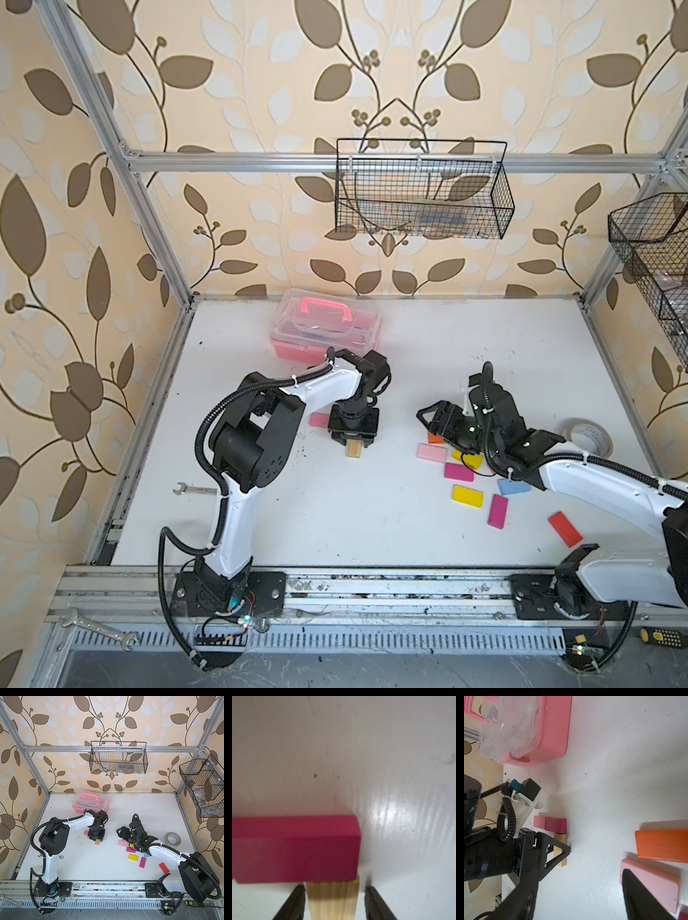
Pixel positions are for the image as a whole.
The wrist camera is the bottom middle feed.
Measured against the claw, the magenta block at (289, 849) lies left.
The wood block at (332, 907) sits 1.4 cm from the gripper's fingertips.
